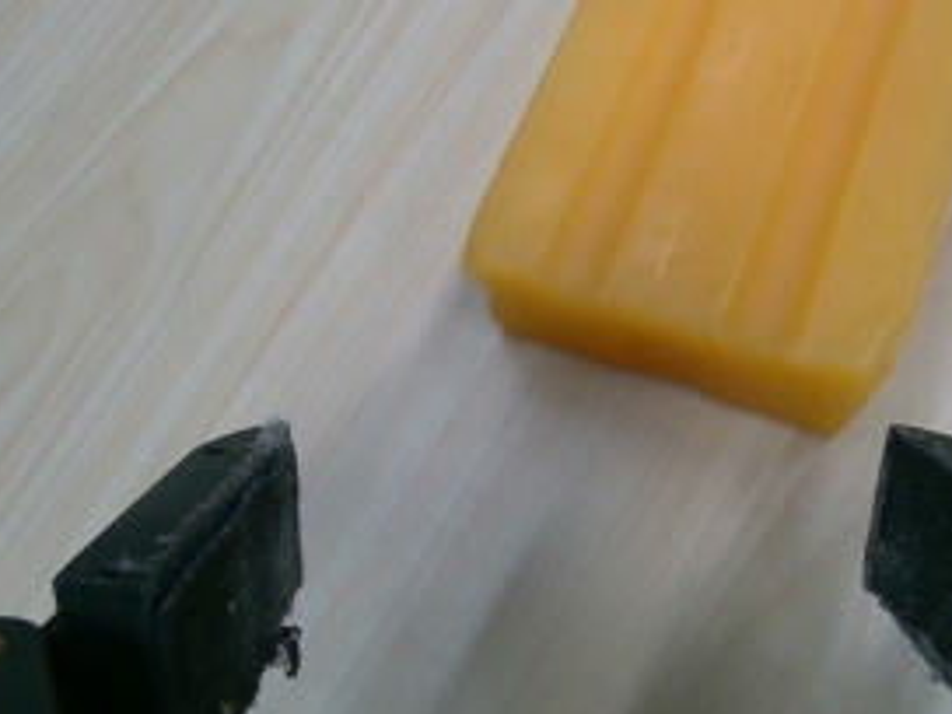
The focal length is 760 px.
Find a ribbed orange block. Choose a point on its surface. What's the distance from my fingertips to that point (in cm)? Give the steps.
Where the fingertips would meet: at (583, 470), depth ≈ 11.4 cm
Ribbed orange block: at (705, 232), depth ≈ 12.1 cm
Ahead = object depth - fingertip depth = 12.1 - 11.4 = 0.7 cm
Right of the fingertips ≈ 2.0 cm
Down from the fingertips ≈ -3.7 cm
Straight-line distance = √(ahead² + right² + down²) = √(0.7² + 2.0² + (-3.7)²) = 4.3 cm
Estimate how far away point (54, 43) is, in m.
0.209
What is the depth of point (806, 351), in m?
0.113
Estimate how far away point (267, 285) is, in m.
0.171
